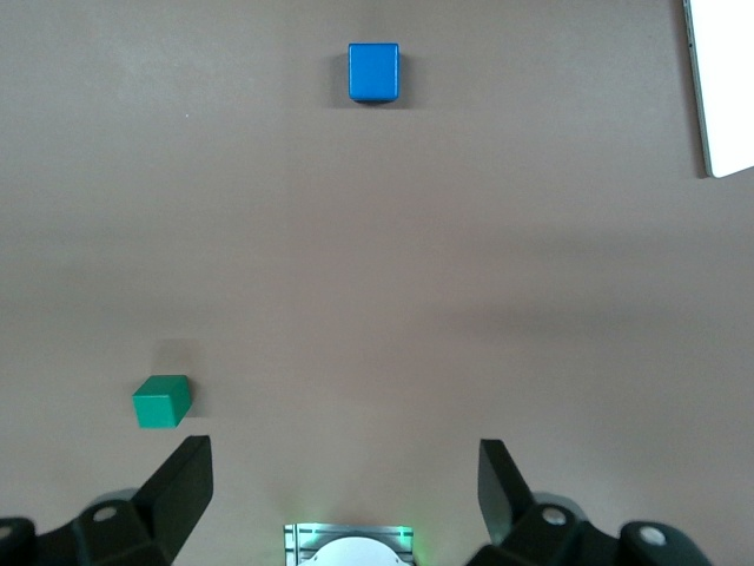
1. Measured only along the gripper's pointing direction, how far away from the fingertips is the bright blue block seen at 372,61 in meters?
0.306 metres
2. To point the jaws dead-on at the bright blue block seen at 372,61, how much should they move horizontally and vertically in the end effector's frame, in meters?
right by 0.007 metres; up by 0.242 metres
